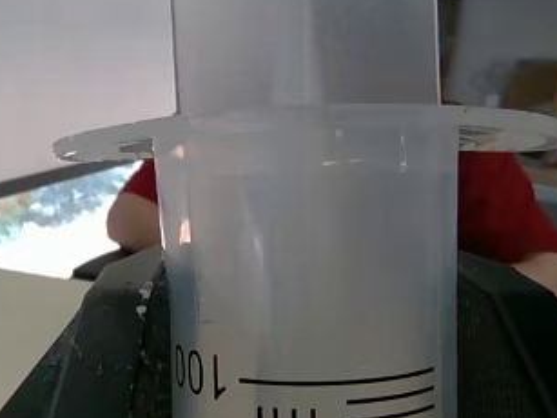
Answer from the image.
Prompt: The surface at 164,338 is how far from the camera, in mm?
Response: 86

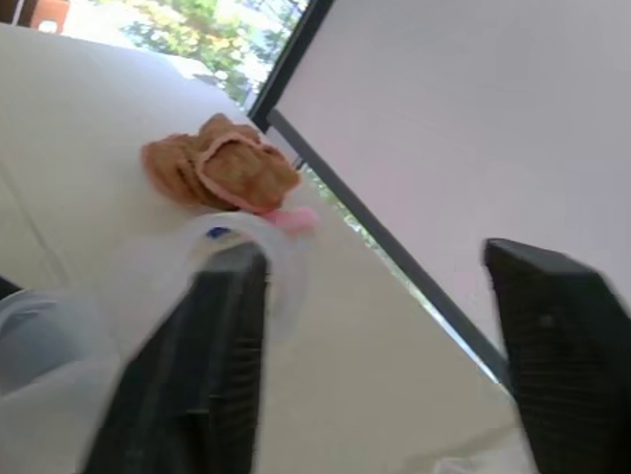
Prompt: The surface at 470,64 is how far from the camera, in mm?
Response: 725

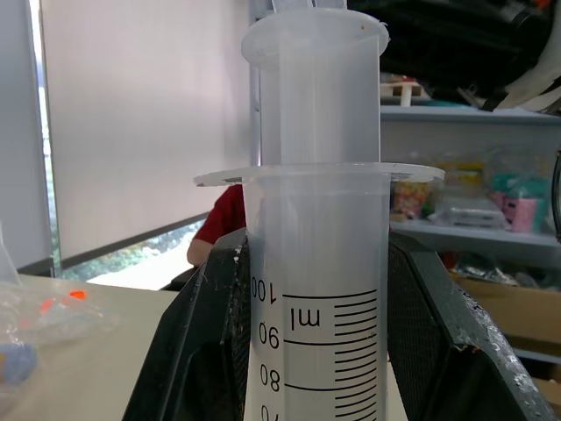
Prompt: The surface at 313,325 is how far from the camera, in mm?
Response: 81

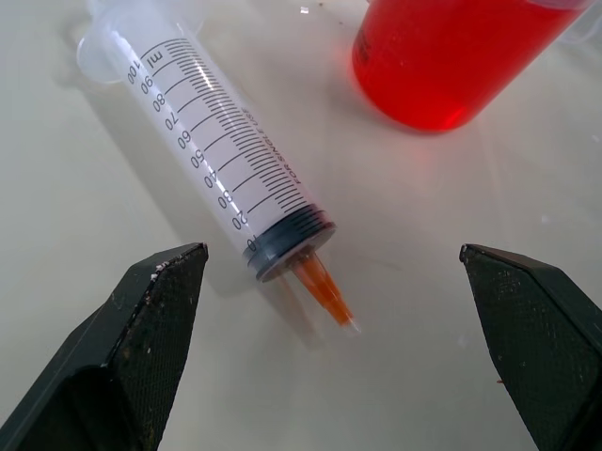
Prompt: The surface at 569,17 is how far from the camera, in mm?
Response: 150

